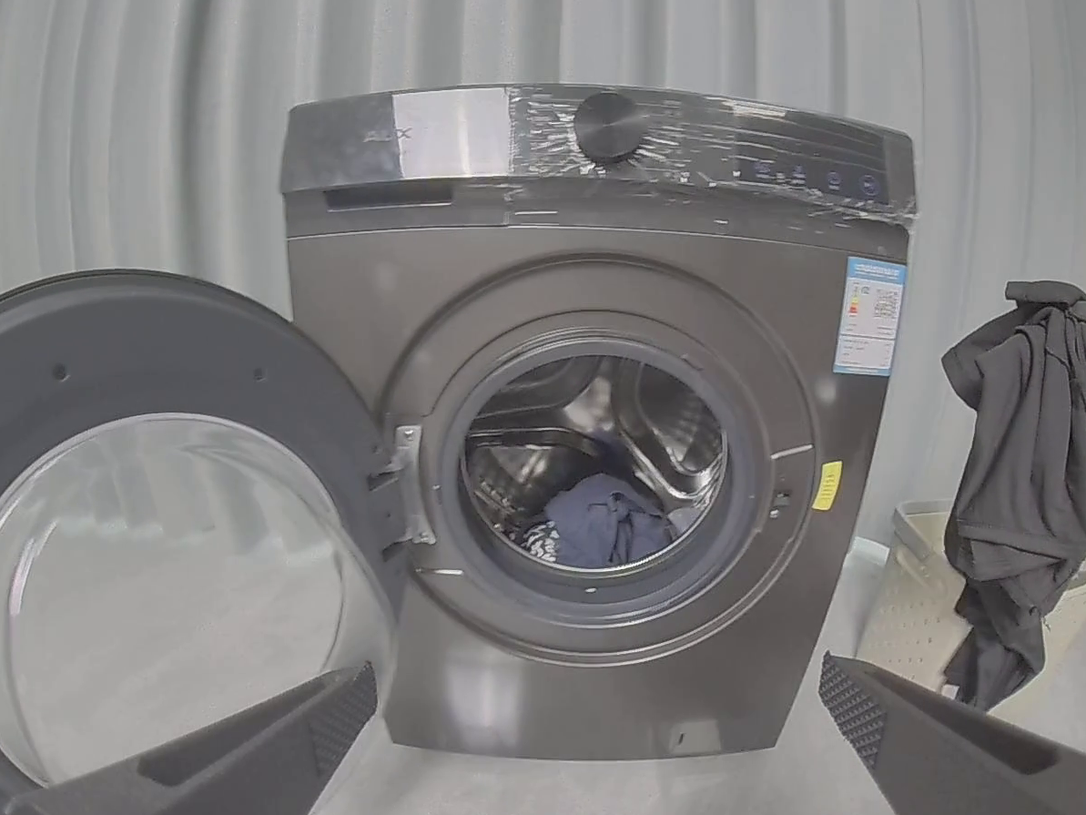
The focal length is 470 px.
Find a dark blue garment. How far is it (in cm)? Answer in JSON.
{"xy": [603, 518], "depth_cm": 63.8}
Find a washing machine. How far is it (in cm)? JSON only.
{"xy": [366, 460], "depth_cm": 38.5}
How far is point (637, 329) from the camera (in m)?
0.419
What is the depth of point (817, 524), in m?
0.480
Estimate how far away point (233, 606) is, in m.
0.284
